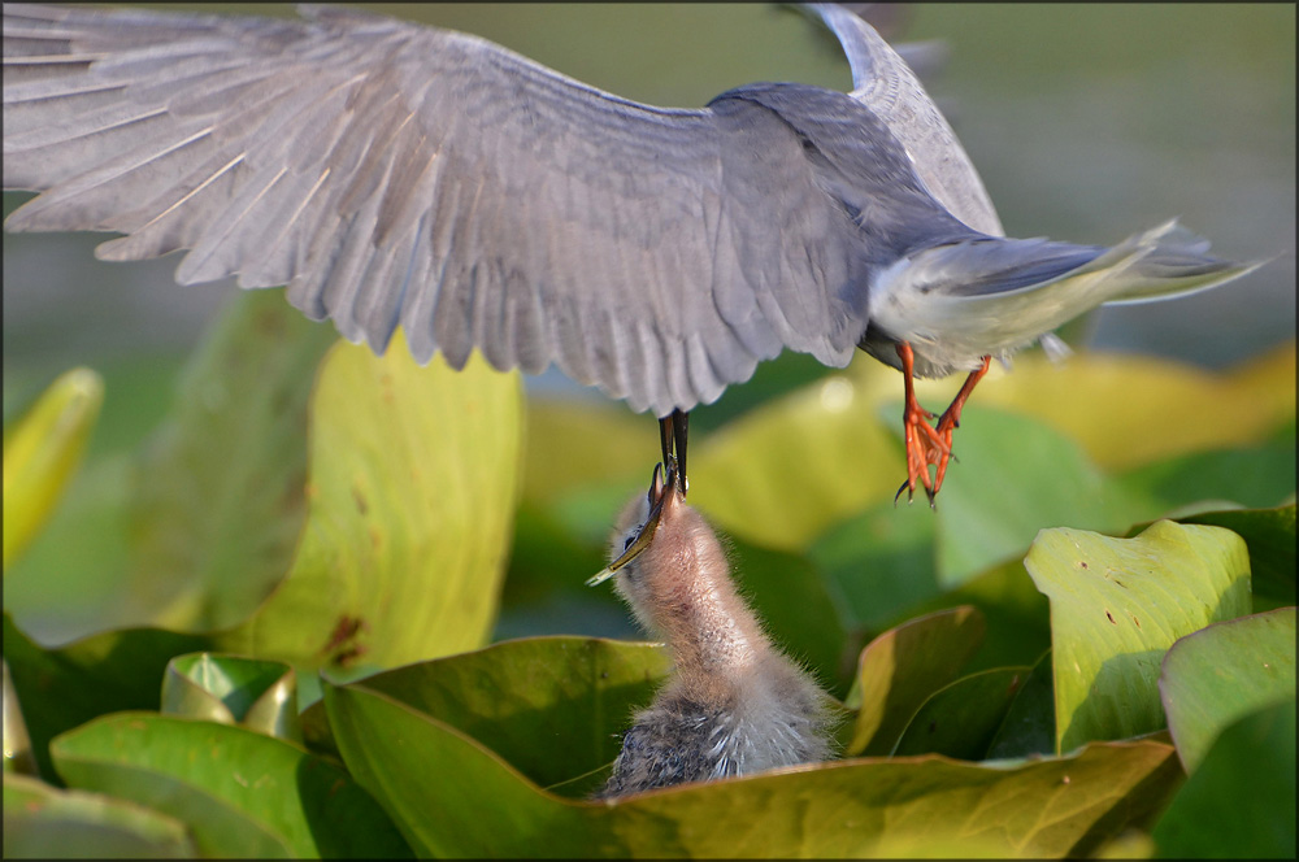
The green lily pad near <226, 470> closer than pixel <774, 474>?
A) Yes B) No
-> A
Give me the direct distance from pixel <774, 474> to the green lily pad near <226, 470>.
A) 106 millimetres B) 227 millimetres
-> B
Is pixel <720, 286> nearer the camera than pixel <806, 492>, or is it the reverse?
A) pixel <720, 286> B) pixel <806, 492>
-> A
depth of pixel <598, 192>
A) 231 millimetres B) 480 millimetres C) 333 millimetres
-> B
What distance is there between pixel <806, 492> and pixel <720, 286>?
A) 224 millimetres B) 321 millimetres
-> B
